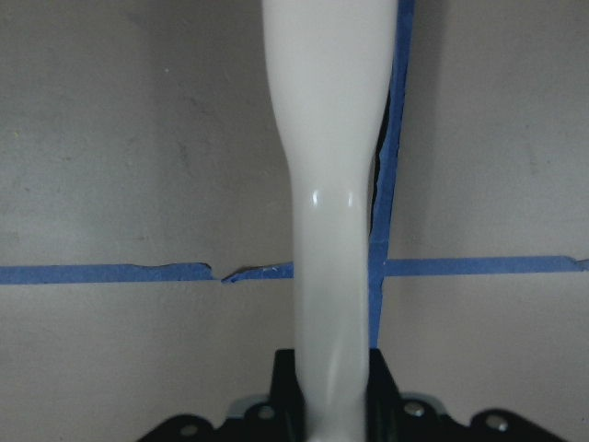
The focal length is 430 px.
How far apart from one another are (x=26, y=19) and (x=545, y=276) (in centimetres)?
27.1

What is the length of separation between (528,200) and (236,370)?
7.01 inches

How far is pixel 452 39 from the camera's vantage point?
179 millimetres

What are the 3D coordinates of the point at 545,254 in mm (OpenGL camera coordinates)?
(129, -19, -224)

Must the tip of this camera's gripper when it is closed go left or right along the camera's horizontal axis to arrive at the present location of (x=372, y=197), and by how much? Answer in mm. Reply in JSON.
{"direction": "right", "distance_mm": 24}

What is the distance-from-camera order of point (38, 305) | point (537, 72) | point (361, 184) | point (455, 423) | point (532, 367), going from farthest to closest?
1. point (532, 367)
2. point (38, 305)
3. point (537, 72)
4. point (361, 184)
5. point (455, 423)

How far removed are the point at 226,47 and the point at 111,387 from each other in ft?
0.62

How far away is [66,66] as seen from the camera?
17.2cm

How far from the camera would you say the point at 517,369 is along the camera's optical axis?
0.832 ft

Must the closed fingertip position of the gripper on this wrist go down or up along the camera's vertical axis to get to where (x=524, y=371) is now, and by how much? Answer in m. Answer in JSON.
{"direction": "down", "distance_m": 0.032}

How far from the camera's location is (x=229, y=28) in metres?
0.17

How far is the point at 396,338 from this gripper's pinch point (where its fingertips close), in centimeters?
8.9

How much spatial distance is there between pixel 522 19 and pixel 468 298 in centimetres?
13.8

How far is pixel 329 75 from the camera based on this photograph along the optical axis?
0.436 feet

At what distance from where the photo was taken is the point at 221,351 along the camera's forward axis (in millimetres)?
232

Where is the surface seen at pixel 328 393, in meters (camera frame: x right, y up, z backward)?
(0.009, -0.055, -0.133)

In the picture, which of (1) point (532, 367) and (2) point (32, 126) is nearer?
(2) point (32, 126)

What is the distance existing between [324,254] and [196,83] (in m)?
0.10

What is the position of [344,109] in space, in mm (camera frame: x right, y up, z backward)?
(14, 35, -135)

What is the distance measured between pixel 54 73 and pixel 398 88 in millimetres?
144

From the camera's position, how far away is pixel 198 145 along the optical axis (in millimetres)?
188

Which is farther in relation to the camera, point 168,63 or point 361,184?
point 168,63

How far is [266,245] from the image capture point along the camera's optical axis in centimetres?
21.0

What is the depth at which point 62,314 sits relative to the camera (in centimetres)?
21.5

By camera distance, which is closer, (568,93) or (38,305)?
(568,93)

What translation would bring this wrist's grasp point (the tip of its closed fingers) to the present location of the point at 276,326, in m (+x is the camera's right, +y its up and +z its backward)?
(-0.023, 0.002, -0.069)

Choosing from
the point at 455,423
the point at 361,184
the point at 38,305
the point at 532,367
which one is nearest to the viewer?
the point at 455,423
